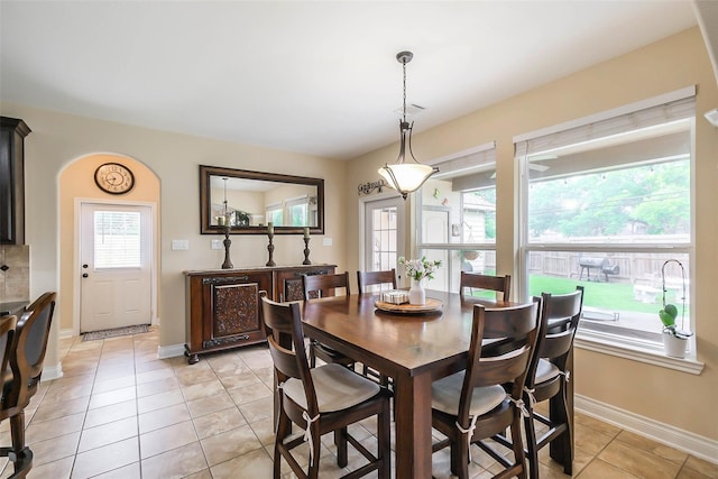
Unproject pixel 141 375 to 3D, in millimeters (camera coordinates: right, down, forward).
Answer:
(-2087, 1305, 3096)

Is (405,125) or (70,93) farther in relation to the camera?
(70,93)

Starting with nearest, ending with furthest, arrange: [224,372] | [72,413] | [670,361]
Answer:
[670,361] < [72,413] < [224,372]

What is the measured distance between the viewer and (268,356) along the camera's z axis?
3.59 m

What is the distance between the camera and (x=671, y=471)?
1.77 meters

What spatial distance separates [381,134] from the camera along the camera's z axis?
3.79m

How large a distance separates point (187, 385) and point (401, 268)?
2.57m

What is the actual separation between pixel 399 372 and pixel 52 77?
3.29 metres

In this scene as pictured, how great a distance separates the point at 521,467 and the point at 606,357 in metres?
1.34

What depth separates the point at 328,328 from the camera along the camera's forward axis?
1653 millimetres

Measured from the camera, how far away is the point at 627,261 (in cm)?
231

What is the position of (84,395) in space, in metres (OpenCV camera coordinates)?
(-2.30, 1.31, 2.70)

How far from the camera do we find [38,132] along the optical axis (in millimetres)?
3006

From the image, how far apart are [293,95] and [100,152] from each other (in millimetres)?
2158

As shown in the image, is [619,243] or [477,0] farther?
[619,243]

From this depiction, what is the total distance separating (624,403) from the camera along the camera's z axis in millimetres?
2201

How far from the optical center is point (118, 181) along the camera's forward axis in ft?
15.0

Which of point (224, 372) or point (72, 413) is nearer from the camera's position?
point (72, 413)

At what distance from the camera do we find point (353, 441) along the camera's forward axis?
171 centimetres

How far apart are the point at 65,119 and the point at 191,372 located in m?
2.74

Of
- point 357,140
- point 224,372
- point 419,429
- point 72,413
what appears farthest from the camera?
point 357,140

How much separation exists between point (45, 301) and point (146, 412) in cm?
129

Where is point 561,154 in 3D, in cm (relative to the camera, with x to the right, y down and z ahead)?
(167, -70, 265)
